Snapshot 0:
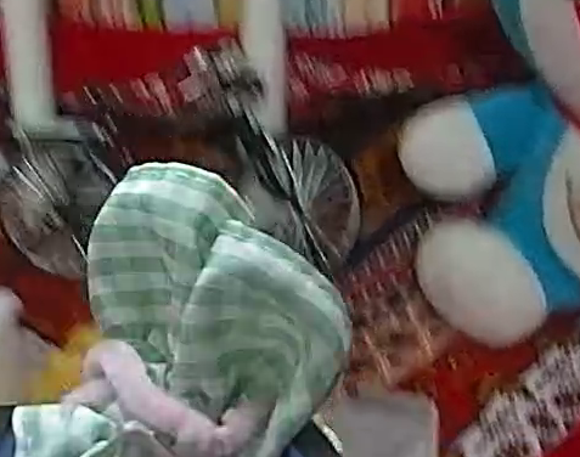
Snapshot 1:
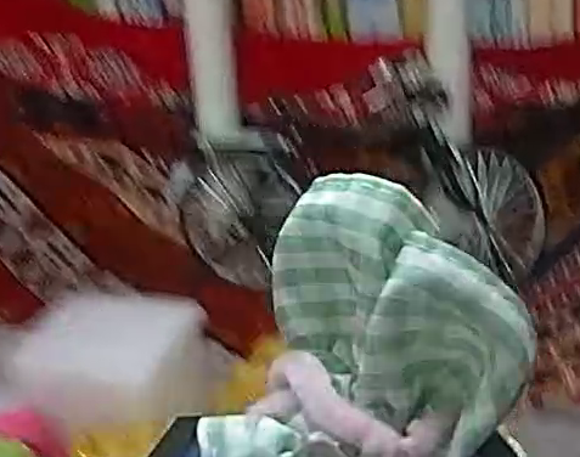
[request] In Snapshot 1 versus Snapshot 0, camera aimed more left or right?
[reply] left
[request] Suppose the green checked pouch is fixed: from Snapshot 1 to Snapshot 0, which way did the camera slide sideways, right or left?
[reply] right
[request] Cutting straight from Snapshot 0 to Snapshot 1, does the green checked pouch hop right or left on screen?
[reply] right
